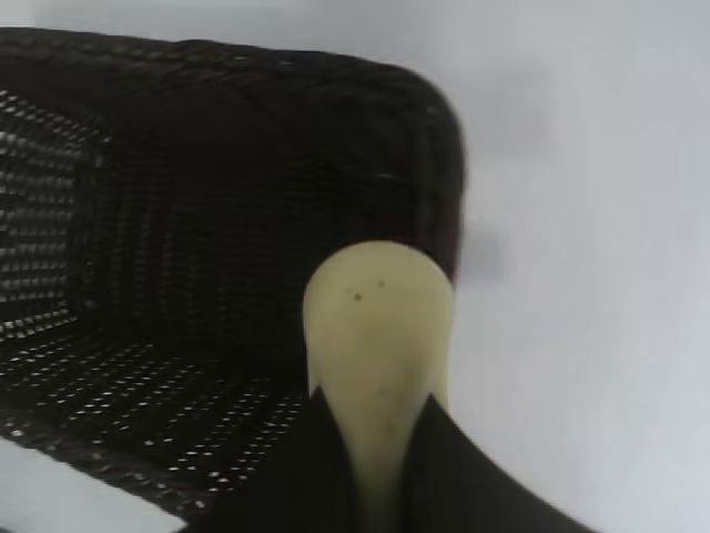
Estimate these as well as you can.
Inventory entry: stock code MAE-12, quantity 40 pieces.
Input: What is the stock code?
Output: The stock code is MAE-12.
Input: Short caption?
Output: Pale item held over dark basket
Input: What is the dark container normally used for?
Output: It is used for holding or carrying things.
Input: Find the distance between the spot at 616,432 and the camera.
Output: 26.8cm
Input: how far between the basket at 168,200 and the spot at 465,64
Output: 19.2cm
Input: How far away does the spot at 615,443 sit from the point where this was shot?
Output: 26.7cm
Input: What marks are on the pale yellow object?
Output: Small brown spots
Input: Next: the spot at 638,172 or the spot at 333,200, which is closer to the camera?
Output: The spot at 638,172
